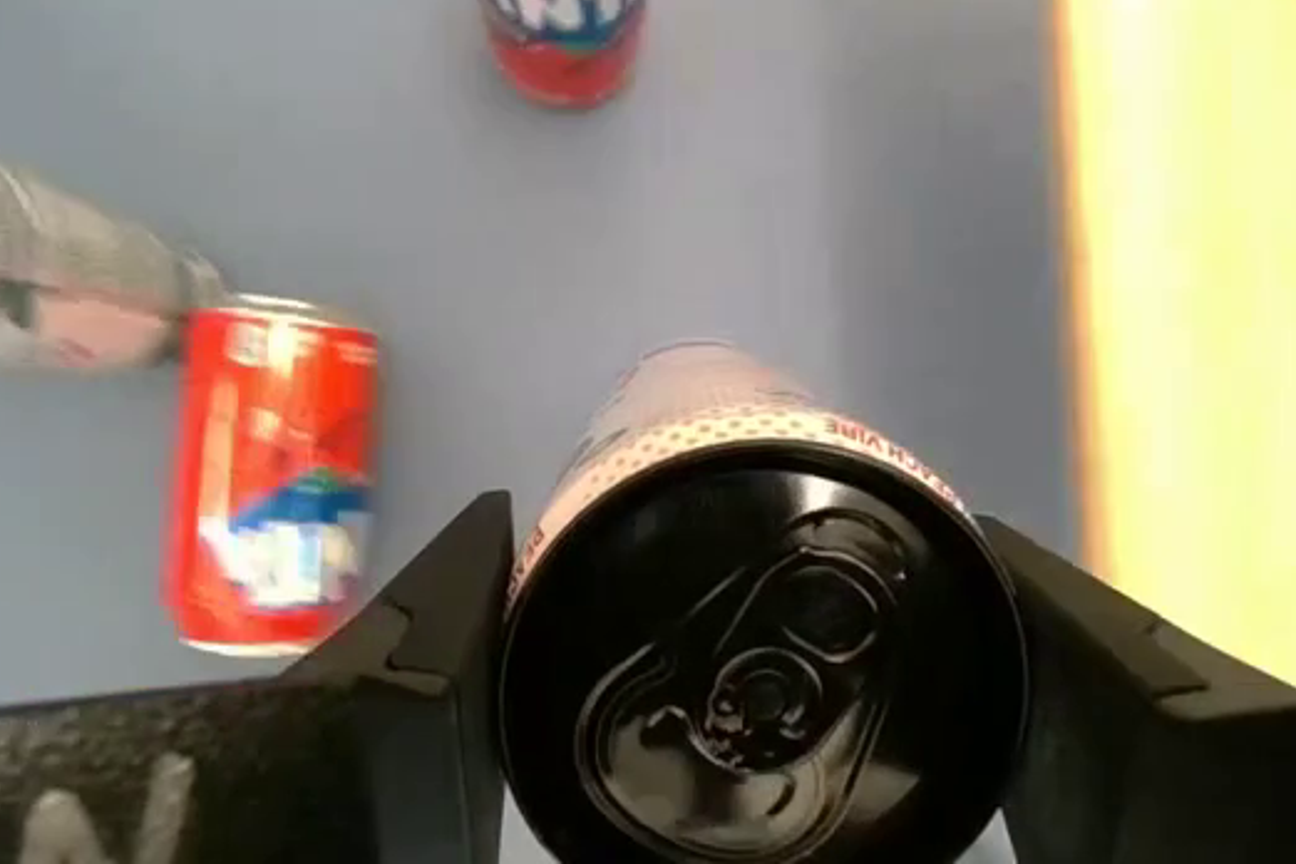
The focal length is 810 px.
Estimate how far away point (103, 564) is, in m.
0.321
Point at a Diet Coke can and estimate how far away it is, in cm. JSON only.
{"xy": [26, 281], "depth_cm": 20.9}
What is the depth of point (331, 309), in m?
0.334
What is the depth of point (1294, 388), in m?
0.218
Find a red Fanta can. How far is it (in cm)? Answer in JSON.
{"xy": [562, 16], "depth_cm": 26.4}
